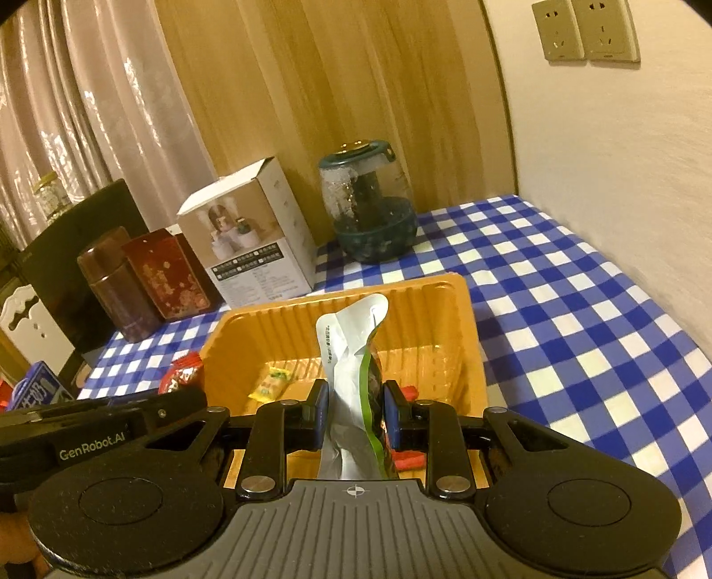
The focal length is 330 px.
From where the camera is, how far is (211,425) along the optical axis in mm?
79

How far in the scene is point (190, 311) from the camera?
0.522 m

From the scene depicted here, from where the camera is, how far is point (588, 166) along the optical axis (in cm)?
32.4

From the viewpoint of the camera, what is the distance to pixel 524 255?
40.0cm

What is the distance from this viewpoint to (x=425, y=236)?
507 millimetres

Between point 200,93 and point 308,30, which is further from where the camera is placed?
point 200,93

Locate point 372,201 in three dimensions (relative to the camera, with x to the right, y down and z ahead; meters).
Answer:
(0.022, -0.140, 0.424)

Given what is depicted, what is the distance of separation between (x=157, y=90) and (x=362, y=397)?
1.556 meters

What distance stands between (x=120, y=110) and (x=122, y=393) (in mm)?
1378

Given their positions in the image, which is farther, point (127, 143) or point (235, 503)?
point (127, 143)

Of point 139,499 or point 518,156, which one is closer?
point 139,499

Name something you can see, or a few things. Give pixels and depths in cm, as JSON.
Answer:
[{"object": "blue-checked tabletop", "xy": [577, 311], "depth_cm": 29.7}]

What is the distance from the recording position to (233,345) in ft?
1.183

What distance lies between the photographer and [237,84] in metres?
0.409

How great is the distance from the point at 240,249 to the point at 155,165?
121.0 cm

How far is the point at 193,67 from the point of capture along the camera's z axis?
378mm

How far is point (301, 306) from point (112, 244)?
0.390m

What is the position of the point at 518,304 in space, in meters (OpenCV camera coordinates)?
(0.179, -0.004, 0.336)
